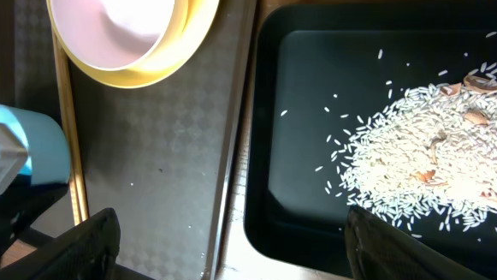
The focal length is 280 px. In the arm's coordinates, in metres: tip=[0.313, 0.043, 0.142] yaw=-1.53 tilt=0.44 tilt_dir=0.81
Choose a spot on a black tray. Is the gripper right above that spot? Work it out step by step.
Black tray: at (321, 41)
Where the gripper would land: (282, 150)
Error right in the picture ≈ 0.029 m
Error up in the picture ≈ 0.089 m
Picture right, in the arm's axes = (cos(yaw), sin(yaw)) = (cos(-1.53), sin(-1.53)) = (0.041, -0.999)
Picture up, in the arm's axes = (-sin(yaw), cos(yaw)) = (0.999, 0.041)
Move = error right × picture right + error up × picture up = 0.029 × (0.041, -0.999) + 0.089 × (0.999, 0.041) = (0.090, -0.025) m
Target = tip + move = (0.313, 0.043) + (0.090, -0.025) = (0.403, 0.018) m
Distance to move = √(0.090² + (-0.025)²) = 0.093 m
Lined up (within 0.02 m)? 0.093 ≥ 0.02, so no
